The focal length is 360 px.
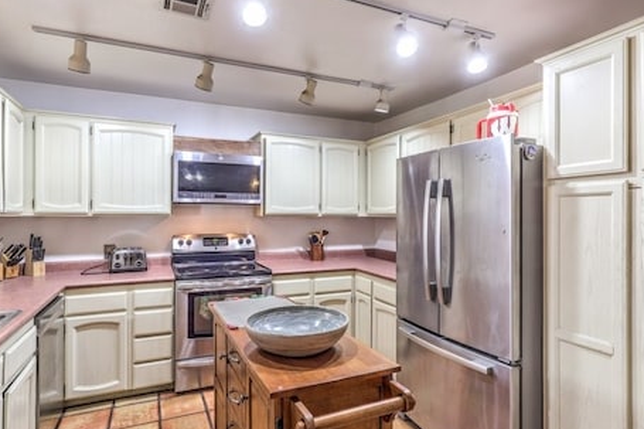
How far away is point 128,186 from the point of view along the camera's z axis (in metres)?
3.02

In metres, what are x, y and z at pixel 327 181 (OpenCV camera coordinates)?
(0.05, -0.33, 3.73)

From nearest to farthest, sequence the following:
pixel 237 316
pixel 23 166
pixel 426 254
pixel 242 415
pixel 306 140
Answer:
pixel 242 415, pixel 237 316, pixel 426 254, pixel 23 166, pixel 306 140

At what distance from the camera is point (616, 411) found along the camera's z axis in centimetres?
151

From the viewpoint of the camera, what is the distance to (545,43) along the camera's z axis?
2306 mm

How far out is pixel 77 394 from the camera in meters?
2.55

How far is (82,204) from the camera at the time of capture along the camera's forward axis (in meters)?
2.88

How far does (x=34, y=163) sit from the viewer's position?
2.75 m

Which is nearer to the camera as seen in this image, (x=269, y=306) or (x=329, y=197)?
(x=269, y=306)

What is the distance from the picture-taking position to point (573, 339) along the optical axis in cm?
166

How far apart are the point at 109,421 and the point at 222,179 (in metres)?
1.99

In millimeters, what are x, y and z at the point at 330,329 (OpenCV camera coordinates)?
(27, 380, 1200)

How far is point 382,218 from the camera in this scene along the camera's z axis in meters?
4.25

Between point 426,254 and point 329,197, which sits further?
point 329,197

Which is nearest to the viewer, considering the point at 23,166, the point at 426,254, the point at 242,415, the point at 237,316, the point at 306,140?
the point at 242,415

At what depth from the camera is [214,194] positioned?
324 centimetres

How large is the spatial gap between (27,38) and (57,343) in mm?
1922

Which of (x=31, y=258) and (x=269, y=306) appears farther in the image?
(x=31, y=258)

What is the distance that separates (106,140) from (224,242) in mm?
1314

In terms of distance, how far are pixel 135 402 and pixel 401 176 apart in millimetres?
2566

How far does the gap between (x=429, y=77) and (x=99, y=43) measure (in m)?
2.33

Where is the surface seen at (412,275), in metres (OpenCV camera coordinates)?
(0.58, 0.40, 2.36)

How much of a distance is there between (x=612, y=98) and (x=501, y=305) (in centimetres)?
101
